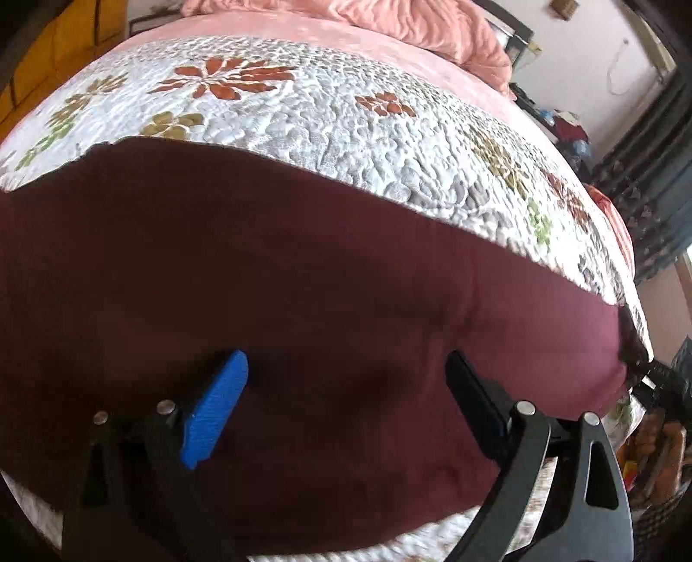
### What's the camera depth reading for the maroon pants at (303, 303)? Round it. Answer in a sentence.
The distance from the camera to the maroon pants at (303, 303) is 13 centimetres.

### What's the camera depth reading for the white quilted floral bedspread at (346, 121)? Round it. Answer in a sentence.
The distance from the camera to the white quilted floral bedspread at (346, 121) is 21 centimetres.

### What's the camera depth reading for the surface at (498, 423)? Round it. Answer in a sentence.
The distance from the camera to the surface at (498, 423) is 7 centimetres.

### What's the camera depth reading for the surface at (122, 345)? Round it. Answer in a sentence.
The distance from the camera to the surface at (122, 345) is 9 centimetres.

